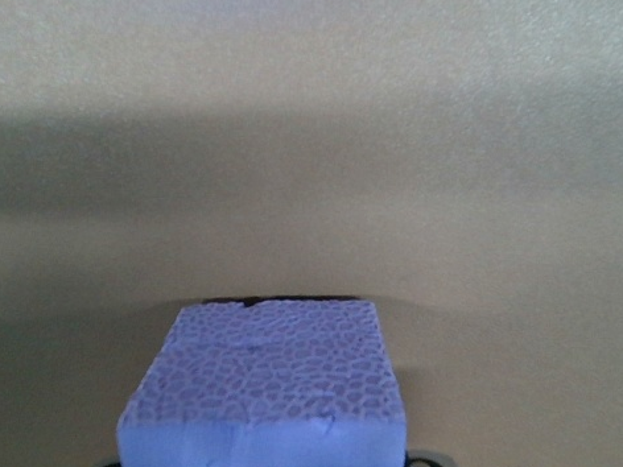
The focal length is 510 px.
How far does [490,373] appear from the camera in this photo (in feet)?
0.55

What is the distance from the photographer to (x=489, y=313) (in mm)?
162

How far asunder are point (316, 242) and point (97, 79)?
0.08 m

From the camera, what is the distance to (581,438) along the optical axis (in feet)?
0.57

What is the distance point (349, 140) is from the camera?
0.488 feet

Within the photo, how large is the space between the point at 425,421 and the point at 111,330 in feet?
0.35

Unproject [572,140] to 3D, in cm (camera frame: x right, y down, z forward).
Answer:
(7.6, -2.7, 14.7)

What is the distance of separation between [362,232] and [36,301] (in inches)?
4.14

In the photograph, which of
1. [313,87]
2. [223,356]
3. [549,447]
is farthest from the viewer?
[549,447]

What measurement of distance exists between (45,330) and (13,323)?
1.0 centimetres

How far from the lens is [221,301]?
0.524 ft

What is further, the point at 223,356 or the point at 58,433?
the point at 58,433

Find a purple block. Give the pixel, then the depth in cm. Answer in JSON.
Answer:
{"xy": [264, 384], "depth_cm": 11.1}

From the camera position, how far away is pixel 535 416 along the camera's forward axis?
6.73 inches

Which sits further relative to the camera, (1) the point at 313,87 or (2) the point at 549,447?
(2) the point at 549,447

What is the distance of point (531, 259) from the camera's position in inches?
6.17

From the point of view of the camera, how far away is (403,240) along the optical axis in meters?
0.16

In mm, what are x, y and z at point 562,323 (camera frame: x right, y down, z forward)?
(80, 29, 162)
